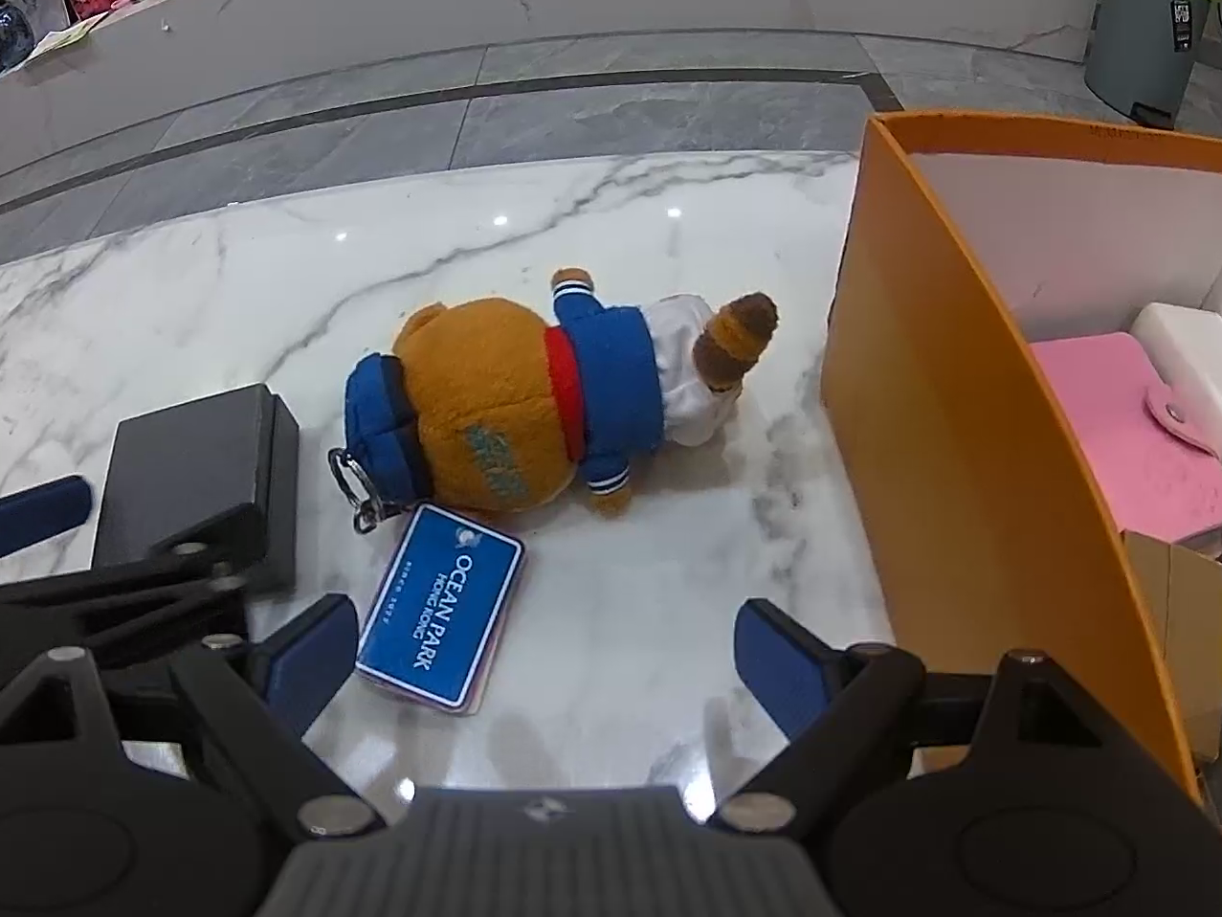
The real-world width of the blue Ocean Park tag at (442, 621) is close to 39 mm.
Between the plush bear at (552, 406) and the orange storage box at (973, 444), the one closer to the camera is the orange storage box.
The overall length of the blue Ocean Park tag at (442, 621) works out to 59 mm.
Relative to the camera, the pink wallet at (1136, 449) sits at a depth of 184 mm.
